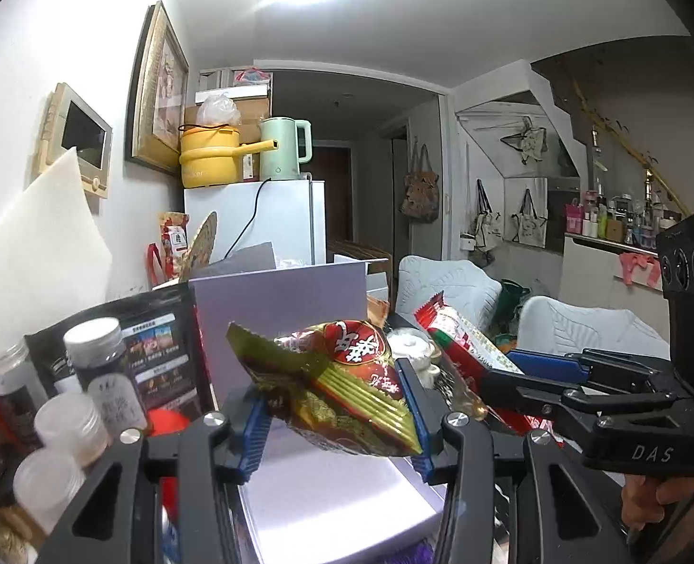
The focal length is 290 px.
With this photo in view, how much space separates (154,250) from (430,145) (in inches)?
82.32

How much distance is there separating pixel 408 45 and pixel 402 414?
1797 millimetres

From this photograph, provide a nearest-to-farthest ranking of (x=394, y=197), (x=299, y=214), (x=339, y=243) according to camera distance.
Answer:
(x=299, y=214)
(x=339, y=243)
(x=394, y=197)

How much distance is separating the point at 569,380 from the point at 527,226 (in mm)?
2571

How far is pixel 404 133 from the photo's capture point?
8.842 feet

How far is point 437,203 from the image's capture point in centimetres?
211.6

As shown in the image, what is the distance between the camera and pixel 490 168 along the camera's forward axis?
200.6cm

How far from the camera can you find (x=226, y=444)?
6.6 centimetres

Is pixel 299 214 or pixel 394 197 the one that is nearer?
pixel 299 214

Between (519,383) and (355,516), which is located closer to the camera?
(519,383)

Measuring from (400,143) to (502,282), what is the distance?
1.844 meters

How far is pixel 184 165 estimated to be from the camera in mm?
833

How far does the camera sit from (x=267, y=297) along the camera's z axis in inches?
13.38

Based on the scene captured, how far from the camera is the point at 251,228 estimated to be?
0.968 meters

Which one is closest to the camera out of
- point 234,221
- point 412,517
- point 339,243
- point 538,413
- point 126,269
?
point 538,413

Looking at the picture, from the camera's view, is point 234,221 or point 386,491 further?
point 234,221

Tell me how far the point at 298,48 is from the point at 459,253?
1734mm

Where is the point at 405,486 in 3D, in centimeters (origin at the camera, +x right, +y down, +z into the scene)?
(8.2, 27.4, 31.8)

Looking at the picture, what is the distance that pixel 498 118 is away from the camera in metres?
1.900

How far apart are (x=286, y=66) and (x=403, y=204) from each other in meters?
1.465

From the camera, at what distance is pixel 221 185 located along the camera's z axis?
89.9 centimetres

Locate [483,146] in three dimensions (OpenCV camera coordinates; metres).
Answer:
(1.090, -1.069, 1.946)

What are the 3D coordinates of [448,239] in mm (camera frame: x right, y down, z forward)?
(735, -307, 2007)
